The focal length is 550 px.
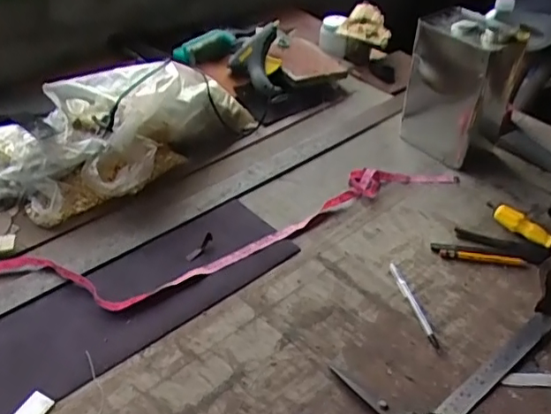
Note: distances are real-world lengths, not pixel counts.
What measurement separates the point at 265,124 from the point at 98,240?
0.417 m

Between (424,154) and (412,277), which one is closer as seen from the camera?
(412,277)

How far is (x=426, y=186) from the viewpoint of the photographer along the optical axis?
97.4 centimetres

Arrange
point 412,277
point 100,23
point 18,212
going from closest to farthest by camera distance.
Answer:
point 412,277
point 18,212
point 100,23

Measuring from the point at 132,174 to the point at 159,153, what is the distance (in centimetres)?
10.3

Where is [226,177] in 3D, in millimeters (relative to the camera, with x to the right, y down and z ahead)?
(-90, -54, 1007)

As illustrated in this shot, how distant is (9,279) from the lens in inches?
31.21

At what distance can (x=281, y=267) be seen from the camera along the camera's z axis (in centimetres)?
80.9

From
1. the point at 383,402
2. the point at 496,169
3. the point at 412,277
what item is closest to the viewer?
the point at 383,402

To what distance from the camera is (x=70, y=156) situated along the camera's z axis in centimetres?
90.8

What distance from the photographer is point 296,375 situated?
67.9cm

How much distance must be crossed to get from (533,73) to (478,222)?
1.332m

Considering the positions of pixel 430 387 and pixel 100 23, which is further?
pixel 100 23

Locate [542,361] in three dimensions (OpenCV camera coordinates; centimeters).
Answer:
(34.0, 19.6, 69.7)

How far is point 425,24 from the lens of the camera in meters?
0.946

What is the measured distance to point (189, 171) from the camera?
981 mm

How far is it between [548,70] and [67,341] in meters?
1.927

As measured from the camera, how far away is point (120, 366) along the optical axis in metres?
0.683

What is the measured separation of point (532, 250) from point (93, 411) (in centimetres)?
66.2

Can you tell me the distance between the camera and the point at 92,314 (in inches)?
29.11

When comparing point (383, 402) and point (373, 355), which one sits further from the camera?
point (373, 355)

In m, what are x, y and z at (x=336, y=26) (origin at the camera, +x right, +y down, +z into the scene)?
(0.152, -0.448, 1.361)

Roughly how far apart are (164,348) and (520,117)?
0.926m
